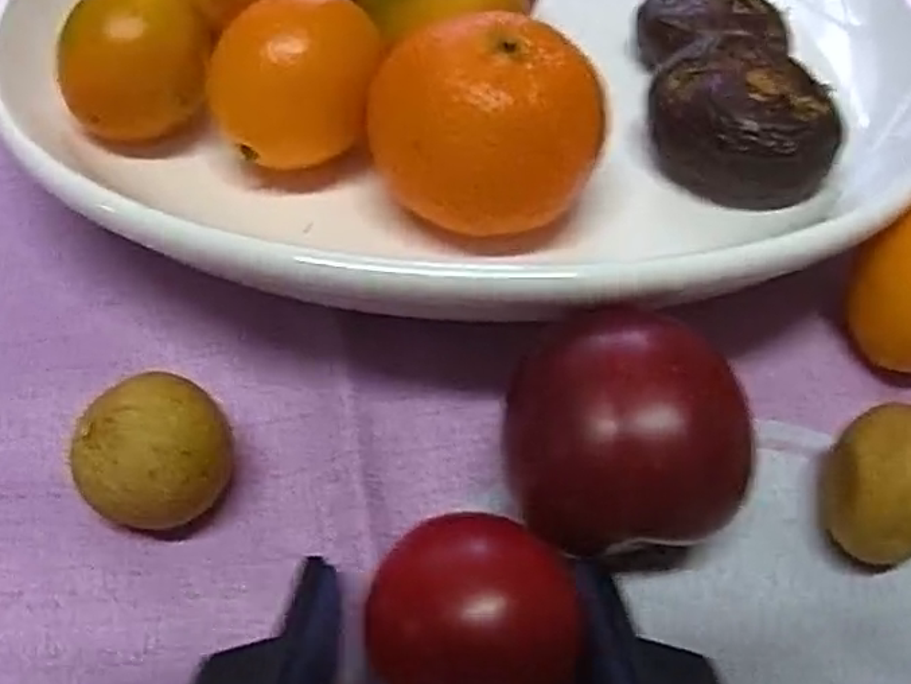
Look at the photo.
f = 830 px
Judging by the image, how wide do you think the large orange fruit at x=483, y=112 is? Answer: My estimate is 4.3 centimeters.
Depth check: which is nearer the camera, the large orange fruit at x=483, y=112 or the red tomato at x=477, y=622? Answer: The red tomato.
